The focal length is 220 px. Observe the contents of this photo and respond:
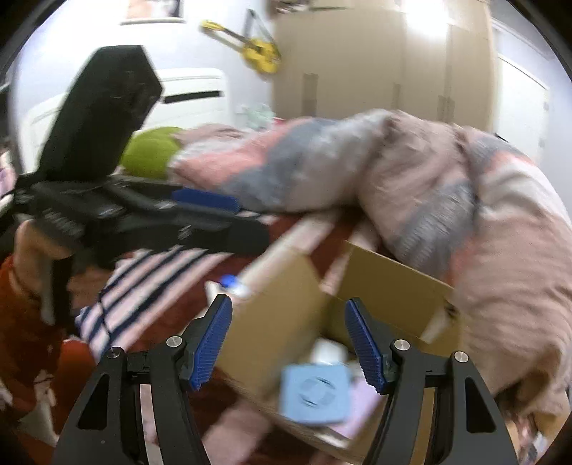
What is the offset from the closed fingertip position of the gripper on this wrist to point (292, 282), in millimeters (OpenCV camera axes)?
(7, 3, 99)

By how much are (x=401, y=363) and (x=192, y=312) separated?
0.380 meters

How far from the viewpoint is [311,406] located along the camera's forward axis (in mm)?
201

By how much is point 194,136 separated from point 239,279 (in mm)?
720

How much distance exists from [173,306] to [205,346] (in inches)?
14.13

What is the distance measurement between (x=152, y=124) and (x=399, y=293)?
1405mm

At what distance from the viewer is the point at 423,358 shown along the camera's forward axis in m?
0.064

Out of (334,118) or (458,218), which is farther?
(334,118)

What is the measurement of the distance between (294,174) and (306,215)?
0.138 meters

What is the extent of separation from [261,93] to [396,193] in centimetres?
202.6

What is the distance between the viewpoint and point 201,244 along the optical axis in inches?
3.69

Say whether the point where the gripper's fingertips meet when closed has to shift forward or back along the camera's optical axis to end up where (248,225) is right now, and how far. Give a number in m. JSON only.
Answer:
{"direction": "back", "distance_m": 0.026}

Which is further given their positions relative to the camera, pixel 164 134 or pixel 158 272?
pixel 164 134

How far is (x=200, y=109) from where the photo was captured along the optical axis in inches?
48.86

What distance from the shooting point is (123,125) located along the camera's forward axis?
0.357 ft

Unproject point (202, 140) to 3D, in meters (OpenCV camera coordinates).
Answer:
(-0.339, -0.428, 0.793)

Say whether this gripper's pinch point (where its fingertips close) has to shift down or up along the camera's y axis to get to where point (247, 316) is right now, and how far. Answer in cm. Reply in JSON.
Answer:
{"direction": "down", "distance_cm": 2.7}

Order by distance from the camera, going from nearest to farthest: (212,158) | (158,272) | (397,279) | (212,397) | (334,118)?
(397,279) < (212,397) < (158,272) < (212,158) < (334,118)

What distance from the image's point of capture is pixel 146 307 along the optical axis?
1.206ft

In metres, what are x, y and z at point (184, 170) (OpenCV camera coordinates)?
(-0.346, -0.254, 0.672)

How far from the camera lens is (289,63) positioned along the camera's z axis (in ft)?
5.458

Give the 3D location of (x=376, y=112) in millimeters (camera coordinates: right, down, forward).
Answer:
(226, -323, 438)

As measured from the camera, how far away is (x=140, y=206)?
0.075 meters

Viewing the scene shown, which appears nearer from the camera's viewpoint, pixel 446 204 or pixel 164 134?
pixel 446 204

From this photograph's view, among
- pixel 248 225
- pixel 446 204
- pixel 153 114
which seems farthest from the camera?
pixel 153 114

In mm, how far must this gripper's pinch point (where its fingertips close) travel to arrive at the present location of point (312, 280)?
124

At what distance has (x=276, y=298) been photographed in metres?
0.212
